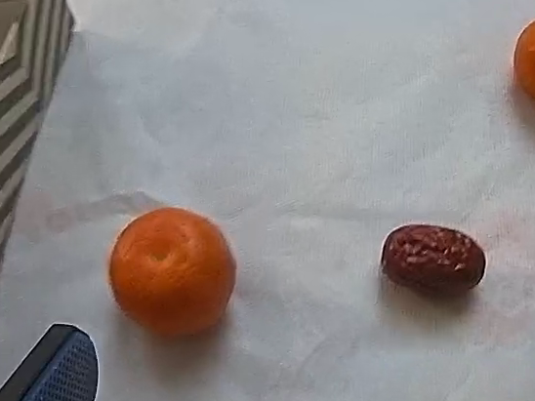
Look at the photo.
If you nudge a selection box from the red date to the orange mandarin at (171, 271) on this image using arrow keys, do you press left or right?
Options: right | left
left
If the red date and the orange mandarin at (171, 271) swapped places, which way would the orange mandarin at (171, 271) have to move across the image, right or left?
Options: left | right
right
